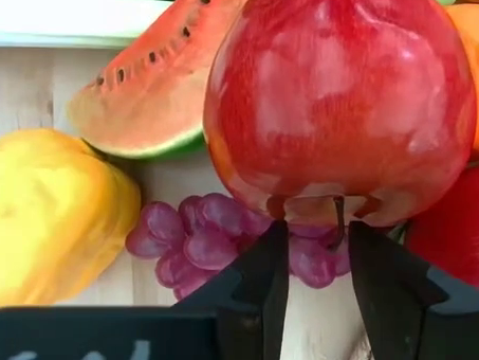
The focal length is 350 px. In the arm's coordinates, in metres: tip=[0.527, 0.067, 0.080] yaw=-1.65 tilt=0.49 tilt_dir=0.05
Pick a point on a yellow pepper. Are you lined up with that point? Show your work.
Yellow pepper: pixel (40, 215)
Where the gripper would land: (324, 233)
Gap right in the picture ≈ -0.105 m
Gap up in the picture ≈ 0.005 m
Picture right, in the arm's axes = (cos(yaw), sin(yaw)) = (cos(-1.65), sin(-1.65)) = (-0.079, -0.997)
Picture up, in the arm's axes = (-sin(yaw), cos(yaw)) = (0.997, -0.079)
Move = gap right * picture right + gap up * picture up = -0.105 * (-0.079, -0.997) + 0.005 * (0.997, -0.079) = (0.013, 0.104) m
Goal = tip + move = (0.527, 0.067) + (0.013, 0.104) = (0.540, 0.171) m
Length of the move = sqrt(0.013^2 + 0.104^2) = 0.105 m
Lined up (within 0.02 m)? 0.105 >= 0.02, so no
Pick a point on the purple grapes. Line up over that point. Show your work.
Purple grapes: pixel (208, 246)
Where the gripper would land: (324, 233)
Gap right in the picture ≈ -0.046 m
Gap up in the picture ≈ -0.007 m
Picture right, in the arm's axes = (cos(yaw), sin(yaw)) = (cos(-1.65), sin(-1.65)) = (-0.079, -0.997)
Picture up, in the arm's axes = (-sin(yaw), cos(yaw)) = (0.997, -0.079)
Move = gap right * picture right + gap up * picture up = -0.046 * (-0.079, -0.997) + (-0.007) * (0.997, -0.079) = (-0.003, 0.046) m
Goal = tip + move = (0.527, 0.067) + (-0.003, 0.046) = (0.524, 0.113) m
Length of the move = sqrt((-0.003)^2 + 0.046^2) = 0.046 m
Lined up to begin with (within 0.02 m)? 0.046 >= 0.02, so no
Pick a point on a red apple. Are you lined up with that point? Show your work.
Red apple: pixel (341, 93)
Where the gripper would land: (324, 233)
Gap right in the picture ≈ 0.003 m
Gap up in the picture ≈ 0.030 m
Picture right, in the arm's axes = (cos(yaw), sin(yaw)) = (cos(-1.65), sin(-1.65)) = (-0.079, -0.997)
Picture up, in the arm's axes = (-sin(yaw), cos(yaw)) = (0.997, -0.079)
Move = gap right * picture right + gap up * picture up = 0.003 * (-0.079, -0.997) + 0.030 * (0.997, -0.079) = (0.030, -0.005) m
Goal = tip + move = (0.527, 0.067) + (0.030, -0.005) = (0.557, 0.062) m
Length of the move = sqrt(0.030^2 + (-0.005)^2) = 0.030 m
Lined up (within 0.02 m)? 0.030 >= 0.02, so no
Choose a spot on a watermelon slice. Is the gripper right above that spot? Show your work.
Watermelon slice: pixel (141, 108)
Where the gripper would land: (324, 233)
Gap right in the picture ≈ -0.079 m
Gap up in the picture ≈ 0.052 m
Picture right, in the arm's axes = (cos(yaw), sin(yaw)) = (cos(-1.65), sin(-1.65)) = (-0.079, -0.997)
Picture up, in the arm's axes = (-sin(yaw), cos(yaw)) = (0.997, -0.079)
Move = gap right * picture right + gap up * picture up = -0.079 * (-0.079, -0.997) + 0.052 * (0.997, -0.079) = (0.058, 0.075) m
Goal = tip + move = (0.527, 0.067) + (0.058, 0.075) = (0.585, 0.142) m
Length of the move = sqrt(0.058^2 + 0.075^2) = 0.095 m
Lined up (within 0.02 m)? 0.095 >= 0.02, so no
